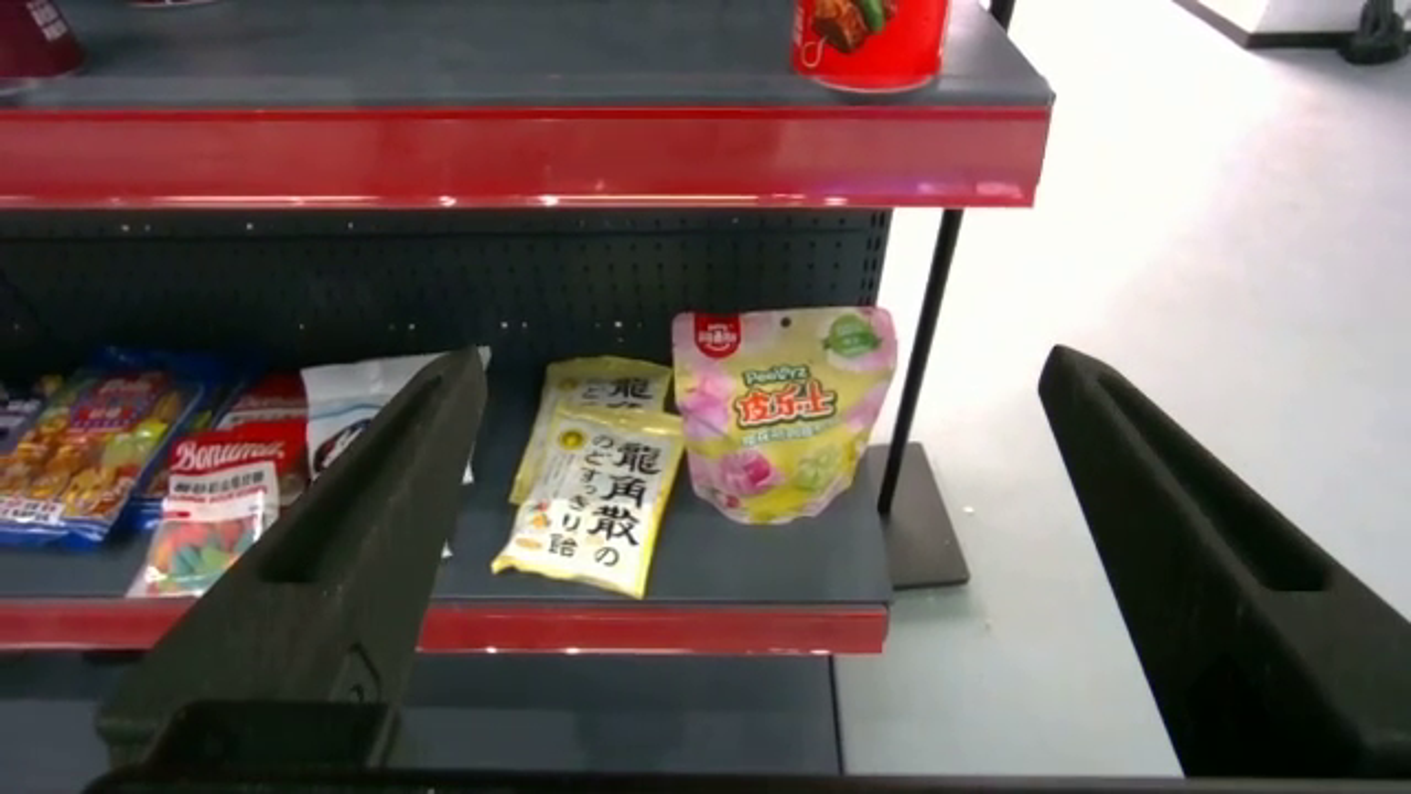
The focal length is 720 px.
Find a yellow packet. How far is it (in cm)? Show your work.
Location: (600, 475)
Endpoints: (537, 480), (661, 514)
Size in the image = √((661 − 537)² + (514 − 480)²) = 129 px
Actual size ≈ 11.8 cm
Distance = focal length × actual size / size in the image = 720 × 11.8 / 129 = 65.9 cm
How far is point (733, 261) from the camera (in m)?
0.72
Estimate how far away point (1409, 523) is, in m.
1.29
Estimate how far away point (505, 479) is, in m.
0.70
